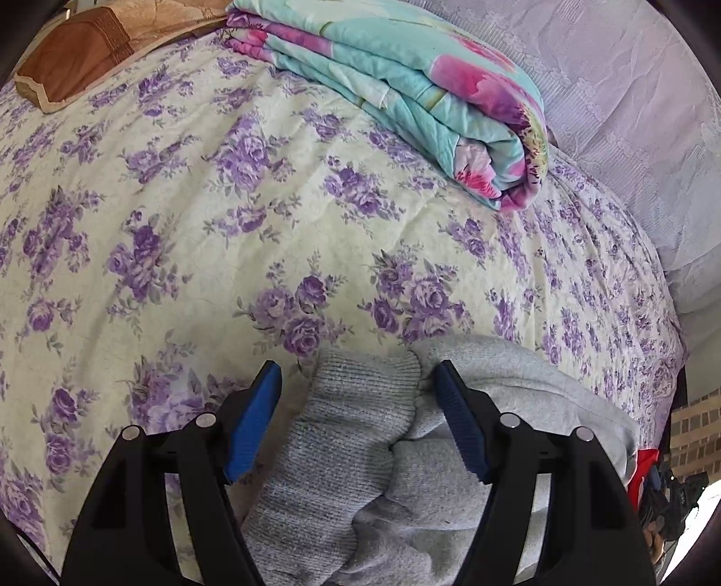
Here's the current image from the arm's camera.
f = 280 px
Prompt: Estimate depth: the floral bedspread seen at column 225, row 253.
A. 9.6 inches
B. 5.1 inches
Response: B. 5.1 inches

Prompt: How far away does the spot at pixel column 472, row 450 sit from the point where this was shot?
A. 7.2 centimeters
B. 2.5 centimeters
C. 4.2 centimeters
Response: A. 7.2 centimeters

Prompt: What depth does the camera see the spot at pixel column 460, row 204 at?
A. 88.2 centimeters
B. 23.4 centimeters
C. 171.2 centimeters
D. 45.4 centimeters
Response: B. 23.4 centimeters

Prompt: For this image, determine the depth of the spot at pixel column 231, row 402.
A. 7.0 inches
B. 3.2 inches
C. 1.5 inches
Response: B. 3.2 inches

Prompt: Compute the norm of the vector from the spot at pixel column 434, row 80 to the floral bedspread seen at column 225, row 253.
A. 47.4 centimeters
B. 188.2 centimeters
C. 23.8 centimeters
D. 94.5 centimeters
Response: C. 23.8 centimeters

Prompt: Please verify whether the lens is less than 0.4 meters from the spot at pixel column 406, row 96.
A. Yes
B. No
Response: A. Yes

